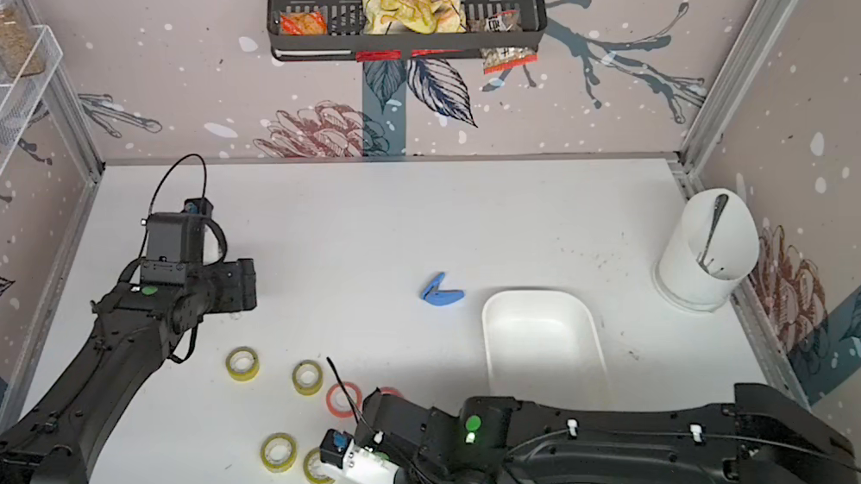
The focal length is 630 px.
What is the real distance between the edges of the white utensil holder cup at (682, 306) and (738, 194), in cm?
19.3
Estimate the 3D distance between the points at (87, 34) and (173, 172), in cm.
52.3
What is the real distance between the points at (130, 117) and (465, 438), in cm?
90.5
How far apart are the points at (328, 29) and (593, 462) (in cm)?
68.5
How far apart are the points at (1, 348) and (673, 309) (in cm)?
106.9
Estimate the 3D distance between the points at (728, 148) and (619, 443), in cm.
88.6
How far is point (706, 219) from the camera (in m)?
0.97
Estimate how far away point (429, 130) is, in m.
1.24
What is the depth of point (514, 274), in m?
1.05
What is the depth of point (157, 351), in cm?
58.9
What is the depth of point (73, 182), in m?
1.23
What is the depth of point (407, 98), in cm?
119.3
